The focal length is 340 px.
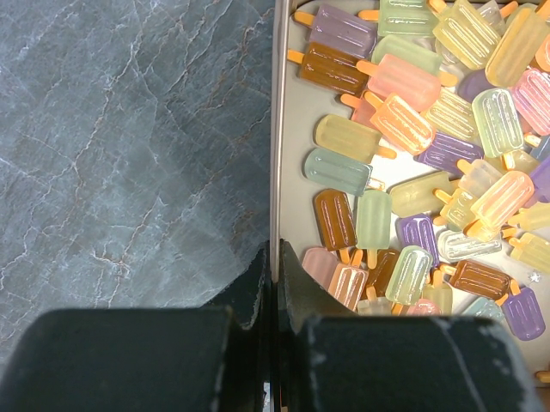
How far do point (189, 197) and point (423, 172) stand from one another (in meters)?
0.111

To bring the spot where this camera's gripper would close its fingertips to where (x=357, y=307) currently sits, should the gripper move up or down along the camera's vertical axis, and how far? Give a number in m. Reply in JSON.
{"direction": "down", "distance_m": 0.030}

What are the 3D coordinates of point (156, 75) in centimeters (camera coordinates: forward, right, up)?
(15.3, -5.6, 6.0)

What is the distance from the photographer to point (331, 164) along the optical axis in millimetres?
148

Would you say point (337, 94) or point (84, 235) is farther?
point (84, 235)

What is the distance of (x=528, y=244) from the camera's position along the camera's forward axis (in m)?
0.157

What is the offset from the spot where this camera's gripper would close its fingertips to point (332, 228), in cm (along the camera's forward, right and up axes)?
(0.5, 2.6, 0.9)

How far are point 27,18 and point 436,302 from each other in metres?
0.228

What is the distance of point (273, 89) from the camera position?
14.5 centimetres

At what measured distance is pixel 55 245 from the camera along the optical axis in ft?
0.578

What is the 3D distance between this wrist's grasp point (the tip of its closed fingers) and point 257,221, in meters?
0.027

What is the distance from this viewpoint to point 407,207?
153mm

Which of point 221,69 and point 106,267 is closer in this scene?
point 221,69

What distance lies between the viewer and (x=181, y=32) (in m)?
0.147

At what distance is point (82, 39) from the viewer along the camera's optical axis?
5.85 inches

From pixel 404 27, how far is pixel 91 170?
0.156 meters

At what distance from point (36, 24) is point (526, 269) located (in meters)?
0.253

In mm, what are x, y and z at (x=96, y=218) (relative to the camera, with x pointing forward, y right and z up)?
(172, -94, -6)

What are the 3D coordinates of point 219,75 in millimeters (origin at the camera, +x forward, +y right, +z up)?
(152, -27, 60)

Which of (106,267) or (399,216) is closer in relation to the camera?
(399,216)

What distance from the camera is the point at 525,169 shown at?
0.146 meters

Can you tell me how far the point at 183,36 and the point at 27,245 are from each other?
0.136 m

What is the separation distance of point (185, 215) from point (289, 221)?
54mm

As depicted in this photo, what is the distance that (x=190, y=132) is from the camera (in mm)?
160

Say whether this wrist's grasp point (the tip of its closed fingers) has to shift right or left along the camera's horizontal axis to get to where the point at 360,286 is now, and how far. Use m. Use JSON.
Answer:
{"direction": "right", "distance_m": 0.040}
